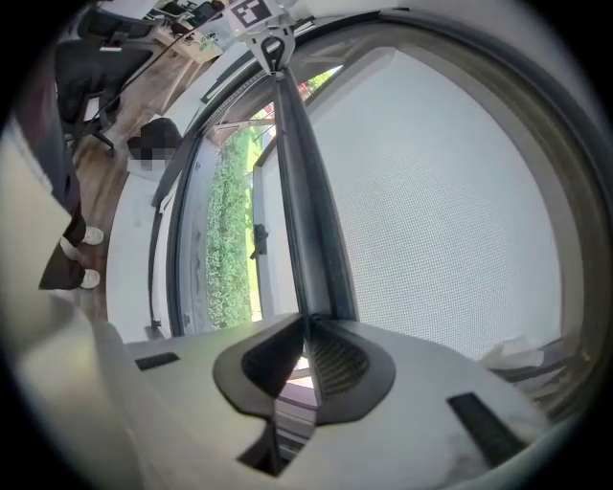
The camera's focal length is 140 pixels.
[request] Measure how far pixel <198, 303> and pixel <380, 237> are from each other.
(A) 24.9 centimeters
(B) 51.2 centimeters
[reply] (B)
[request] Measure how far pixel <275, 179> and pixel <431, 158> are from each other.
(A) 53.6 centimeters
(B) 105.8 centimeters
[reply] (A)
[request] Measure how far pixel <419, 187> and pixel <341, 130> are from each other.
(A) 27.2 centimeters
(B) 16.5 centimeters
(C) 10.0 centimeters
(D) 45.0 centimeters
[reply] (A)
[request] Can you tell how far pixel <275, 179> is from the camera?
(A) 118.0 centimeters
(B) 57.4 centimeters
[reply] (B)
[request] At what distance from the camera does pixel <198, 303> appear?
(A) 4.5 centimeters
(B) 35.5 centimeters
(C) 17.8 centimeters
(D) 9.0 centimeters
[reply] (B)
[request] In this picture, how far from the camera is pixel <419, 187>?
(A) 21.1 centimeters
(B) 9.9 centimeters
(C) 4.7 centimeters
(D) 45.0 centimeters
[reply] (A)
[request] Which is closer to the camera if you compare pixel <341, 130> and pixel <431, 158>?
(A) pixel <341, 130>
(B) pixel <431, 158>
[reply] (B)
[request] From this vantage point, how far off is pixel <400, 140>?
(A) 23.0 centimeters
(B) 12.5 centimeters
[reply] (A)
